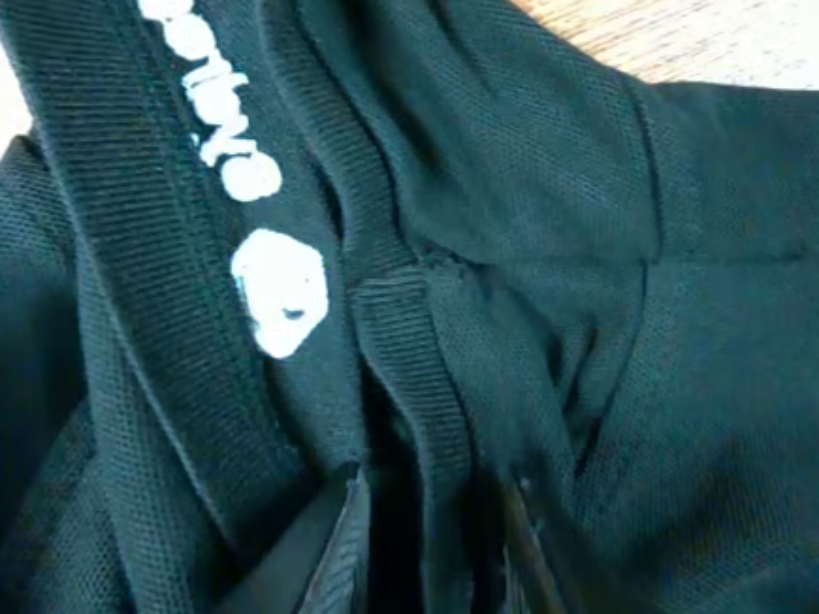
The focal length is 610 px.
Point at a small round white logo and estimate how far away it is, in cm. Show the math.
Position in the image: (281, 294)
Edges: (264, 230), (303, 340)
Size in pixels = √((303 - 264)² + (340 - 230)²) = 117 px
Physical size ≈ 1.9 cm
Depth = focal length · physical size / size in pixels = 610 · 1.9 / 117 = 9.9 cm
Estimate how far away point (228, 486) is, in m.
0.09
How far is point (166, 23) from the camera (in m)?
0.10
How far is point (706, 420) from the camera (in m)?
0.11
